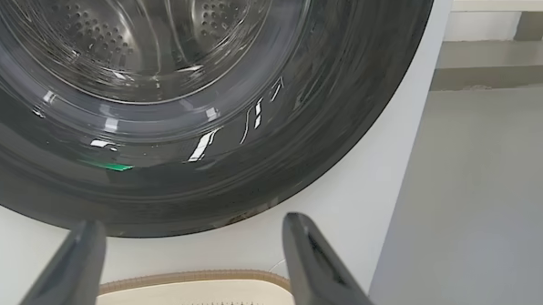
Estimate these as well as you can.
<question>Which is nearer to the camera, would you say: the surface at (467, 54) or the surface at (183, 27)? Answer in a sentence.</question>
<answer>From the camera's viewpoint, the closer of the surface at (467, 54) and the surface at (183, 27) is the surface at (183, 27).</answer>
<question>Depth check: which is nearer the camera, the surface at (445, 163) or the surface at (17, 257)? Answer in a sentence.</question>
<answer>Of the two, the surface at (445, 163) and the surface at (17, 257), the one nearest the camera is the surface at (17, 257).</answer>
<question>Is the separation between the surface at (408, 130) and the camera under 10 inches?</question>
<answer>Nope</answer>
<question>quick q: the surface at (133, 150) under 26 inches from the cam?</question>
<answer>Yep</answer>
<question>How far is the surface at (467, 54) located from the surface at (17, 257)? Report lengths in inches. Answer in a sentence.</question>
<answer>The direct distance between the surface at (467, 54) and the surface at (17, 257) works out to 53.4 inches.</answer>
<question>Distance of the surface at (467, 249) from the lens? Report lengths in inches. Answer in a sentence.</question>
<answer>The surface at (467, 249) lies at roughly 31.1 inches from the camera.</answer>
